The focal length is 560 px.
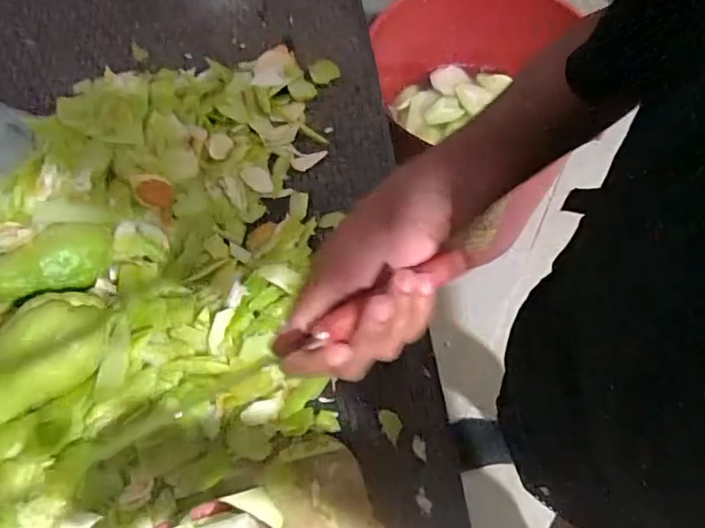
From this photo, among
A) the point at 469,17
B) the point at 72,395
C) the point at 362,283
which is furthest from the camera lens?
the point at 469,17

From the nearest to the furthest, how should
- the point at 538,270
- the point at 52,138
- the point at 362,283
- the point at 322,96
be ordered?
the point at 362,283, the point at 52,138, the point at 322,96, the point at 538,270

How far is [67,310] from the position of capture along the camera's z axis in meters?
0.515

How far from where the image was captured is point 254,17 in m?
0.800

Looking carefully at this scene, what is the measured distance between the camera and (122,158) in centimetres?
63.4

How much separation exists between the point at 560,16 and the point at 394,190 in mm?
1079

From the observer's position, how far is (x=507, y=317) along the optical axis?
4.855 ft

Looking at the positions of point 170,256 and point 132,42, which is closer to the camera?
point 170,256

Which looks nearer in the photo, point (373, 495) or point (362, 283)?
point (362, 283)

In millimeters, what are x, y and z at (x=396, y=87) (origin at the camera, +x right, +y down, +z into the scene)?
(108, -437, 1358)

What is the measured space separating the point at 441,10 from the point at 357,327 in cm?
100.5

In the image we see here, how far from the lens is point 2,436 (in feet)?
1.699

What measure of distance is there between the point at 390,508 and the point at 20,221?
1.512 ft

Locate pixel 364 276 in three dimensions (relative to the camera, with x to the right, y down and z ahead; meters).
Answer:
(0.008, 0.007, 0.354)

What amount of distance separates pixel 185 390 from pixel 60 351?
11.7 cm

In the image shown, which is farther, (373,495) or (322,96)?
(322,96)

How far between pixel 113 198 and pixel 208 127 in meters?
0.151

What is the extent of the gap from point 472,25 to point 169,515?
109.2cm

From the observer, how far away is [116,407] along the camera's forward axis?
1.735 feet

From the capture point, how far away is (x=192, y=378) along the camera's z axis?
0.563 metres

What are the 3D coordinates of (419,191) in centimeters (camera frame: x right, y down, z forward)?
(4.4, -4.7, 36.3)

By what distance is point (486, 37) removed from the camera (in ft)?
4.047

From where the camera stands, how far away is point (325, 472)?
554 millimetres
